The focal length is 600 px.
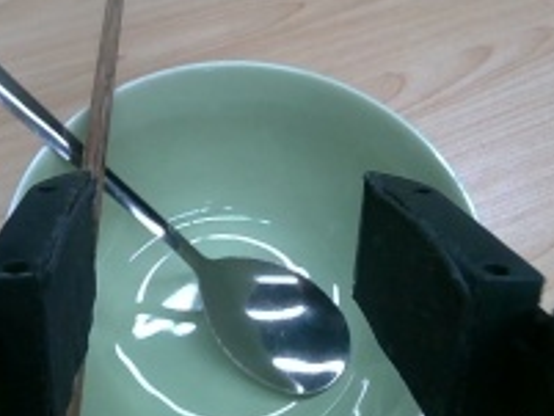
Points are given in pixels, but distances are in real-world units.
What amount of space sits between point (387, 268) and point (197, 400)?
0.11 m

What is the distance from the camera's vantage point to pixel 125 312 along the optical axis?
0.19 meters

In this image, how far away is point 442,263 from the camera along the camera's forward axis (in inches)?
3.24

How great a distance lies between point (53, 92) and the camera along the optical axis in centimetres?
25.8

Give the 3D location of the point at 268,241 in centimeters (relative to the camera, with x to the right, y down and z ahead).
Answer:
(-0.4, 1.2, 21.4)

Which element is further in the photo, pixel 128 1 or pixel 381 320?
pixel 128 1

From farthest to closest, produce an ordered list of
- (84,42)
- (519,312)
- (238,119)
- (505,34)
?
(505,34) > (84,42) > (238,119) > (519,312)

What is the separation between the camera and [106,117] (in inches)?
6.27

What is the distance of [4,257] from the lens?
0.07 meters

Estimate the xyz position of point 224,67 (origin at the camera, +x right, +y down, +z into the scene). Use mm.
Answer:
(-16, -43, 181)

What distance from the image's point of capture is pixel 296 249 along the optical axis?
21.3cm

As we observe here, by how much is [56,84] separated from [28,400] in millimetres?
217

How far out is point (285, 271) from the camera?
0.626 ft

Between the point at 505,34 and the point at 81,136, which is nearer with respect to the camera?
the point at 81,136

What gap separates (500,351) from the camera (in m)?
0.08

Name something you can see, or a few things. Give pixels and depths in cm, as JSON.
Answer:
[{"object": "bowl", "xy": [395, 144], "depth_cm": 17.9}, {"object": "spoon", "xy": [246, 309], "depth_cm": 18.1}, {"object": "lone chopstick", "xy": [100, 103], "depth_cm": 16.1}]

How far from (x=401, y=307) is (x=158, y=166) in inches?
4.63

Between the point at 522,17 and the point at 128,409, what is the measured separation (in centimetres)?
27.0
